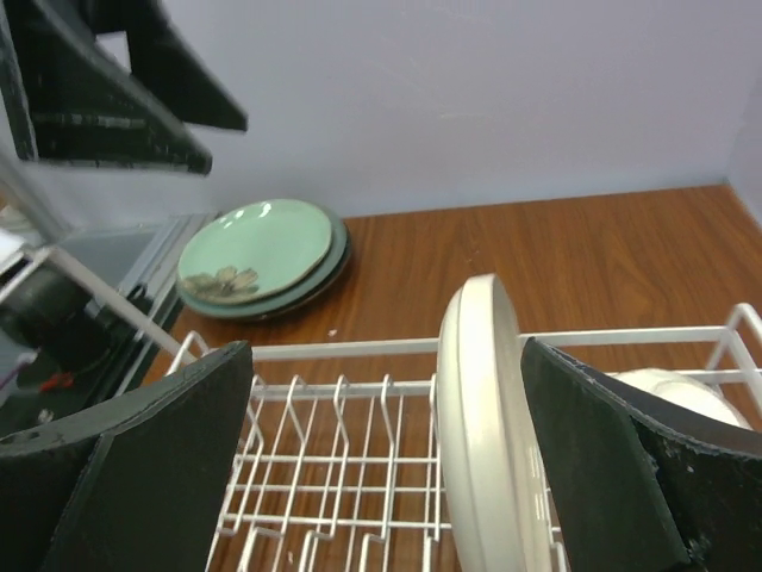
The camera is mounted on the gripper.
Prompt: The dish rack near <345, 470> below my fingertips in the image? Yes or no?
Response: Yes.

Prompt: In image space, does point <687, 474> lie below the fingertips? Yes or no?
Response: Yes.

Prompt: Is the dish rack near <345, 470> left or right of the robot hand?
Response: Left.

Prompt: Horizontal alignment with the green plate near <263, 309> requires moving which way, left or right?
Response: Left.

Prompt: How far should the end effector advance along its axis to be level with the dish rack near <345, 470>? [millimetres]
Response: 60 millimetres.

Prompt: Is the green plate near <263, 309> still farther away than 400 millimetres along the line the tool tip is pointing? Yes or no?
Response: No.

